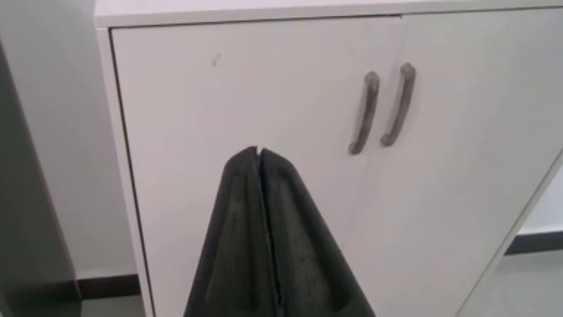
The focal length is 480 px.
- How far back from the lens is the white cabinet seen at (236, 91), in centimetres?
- ~44.1 cm.
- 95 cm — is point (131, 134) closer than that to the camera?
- Yes.
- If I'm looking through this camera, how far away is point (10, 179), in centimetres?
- ~63.8 cm.
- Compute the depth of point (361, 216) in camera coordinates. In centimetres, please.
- ~60.3 cm.
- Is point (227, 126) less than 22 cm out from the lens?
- No.
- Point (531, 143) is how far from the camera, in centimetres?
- ~58.1 cm.
